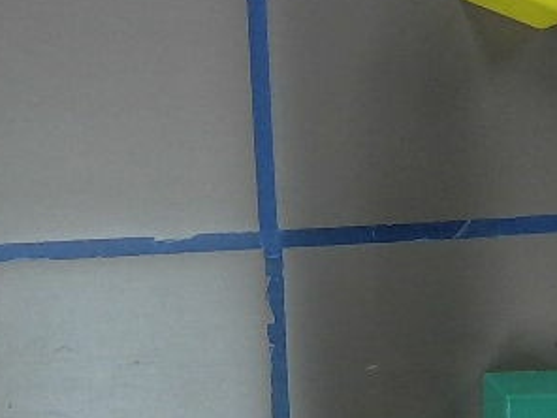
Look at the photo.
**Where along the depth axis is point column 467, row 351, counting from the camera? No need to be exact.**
490 mm

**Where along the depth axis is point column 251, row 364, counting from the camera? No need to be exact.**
491 mm

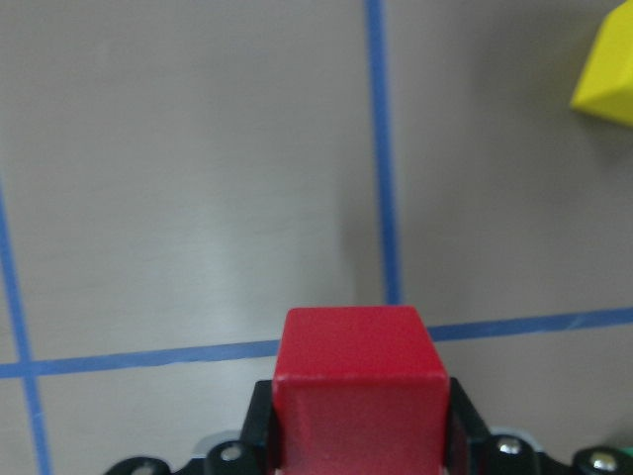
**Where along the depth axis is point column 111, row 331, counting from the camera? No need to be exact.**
312 mm

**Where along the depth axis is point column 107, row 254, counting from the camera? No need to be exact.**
302 mm

